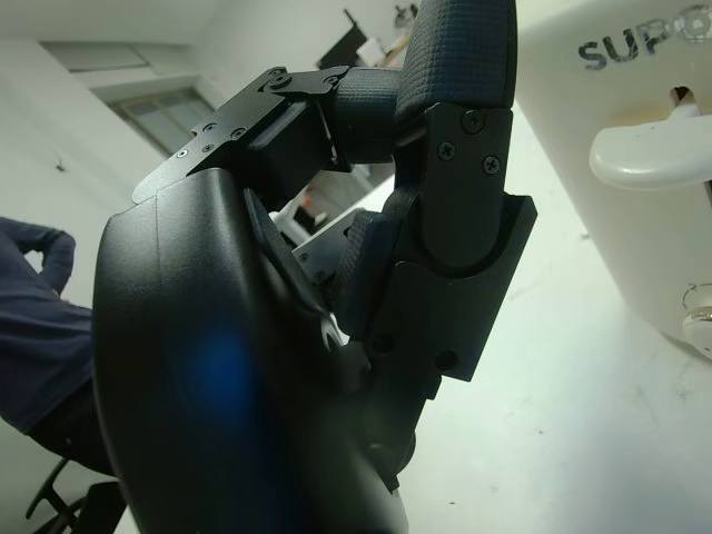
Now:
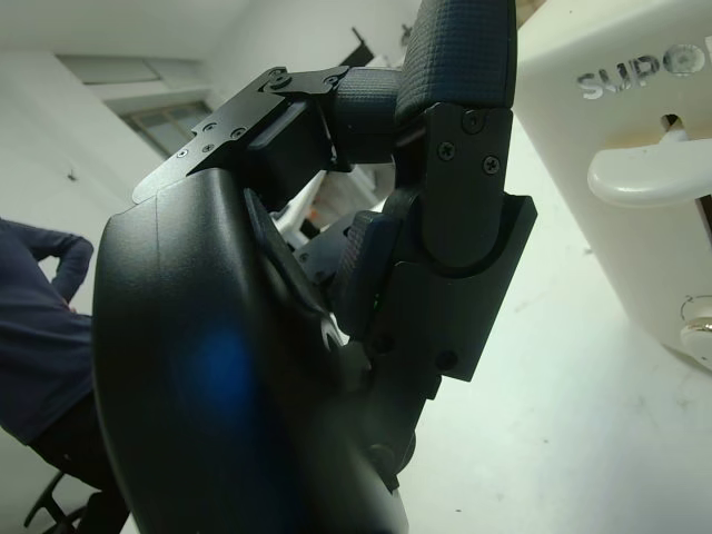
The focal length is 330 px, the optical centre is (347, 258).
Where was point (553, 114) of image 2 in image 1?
[552, 88]
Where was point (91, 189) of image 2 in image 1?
[81, 180]
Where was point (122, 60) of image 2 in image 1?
[109, 46]
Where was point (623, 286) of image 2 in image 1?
[623, 273]
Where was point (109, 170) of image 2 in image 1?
[99, 160]
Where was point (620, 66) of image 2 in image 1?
[626, 32]
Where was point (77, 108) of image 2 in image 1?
[63, 96]
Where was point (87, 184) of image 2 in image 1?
[77, 174]
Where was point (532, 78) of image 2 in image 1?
[529, 49]
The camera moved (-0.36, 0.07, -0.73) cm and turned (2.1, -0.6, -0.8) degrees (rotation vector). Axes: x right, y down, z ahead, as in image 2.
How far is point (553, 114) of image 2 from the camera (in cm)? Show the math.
In image 1: (552, 88)
Lens distortion: small
Corrected for the turn = (552, 88) rotated by (-2.1, 0.6, 0.8) degrees = (555, 105)
Parallax in y = 105 - 114 = -9 px, too small to triangulate
Estimated depth: about 9.8 cm
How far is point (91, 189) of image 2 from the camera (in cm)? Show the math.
In image 1: (81, 180)
Lens distortion: small
Corrected for the turn = (81, 180) rotated by (-2.1, 0.6, 0.8) degrees = (90, 190)
Parallax in x = 90 - 91 = -1 px, too small to triangulate
Estimated depth: about 191.1 cm
